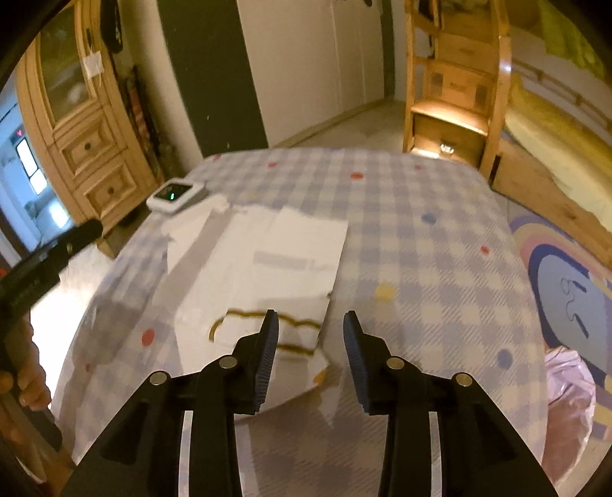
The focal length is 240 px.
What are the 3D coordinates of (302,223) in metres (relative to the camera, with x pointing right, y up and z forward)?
(-0.006, 0.033, 0.207)

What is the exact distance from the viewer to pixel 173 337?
148mm

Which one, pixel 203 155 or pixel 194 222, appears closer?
pixel 194 222

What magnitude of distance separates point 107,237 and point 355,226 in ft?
4.08

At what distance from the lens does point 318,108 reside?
4.253 ft

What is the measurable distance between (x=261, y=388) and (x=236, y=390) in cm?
1.2

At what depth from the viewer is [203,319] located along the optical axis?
5.95 inches

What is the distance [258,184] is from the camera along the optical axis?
264mm

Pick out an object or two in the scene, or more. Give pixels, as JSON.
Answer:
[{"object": "pinkish plastic bag", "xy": [570, 394]}]

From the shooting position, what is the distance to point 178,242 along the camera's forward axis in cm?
20.2

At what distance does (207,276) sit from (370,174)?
202mm

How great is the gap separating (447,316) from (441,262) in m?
0.05

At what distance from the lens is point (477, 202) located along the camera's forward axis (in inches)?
8.06

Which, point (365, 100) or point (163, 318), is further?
point (365, 100)

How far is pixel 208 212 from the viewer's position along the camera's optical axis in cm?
21.4

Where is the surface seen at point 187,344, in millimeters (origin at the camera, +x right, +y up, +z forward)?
(-84, -58, 140)

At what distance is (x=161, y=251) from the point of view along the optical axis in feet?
0.69

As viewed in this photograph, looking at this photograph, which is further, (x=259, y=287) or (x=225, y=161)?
(x=225, y=161)
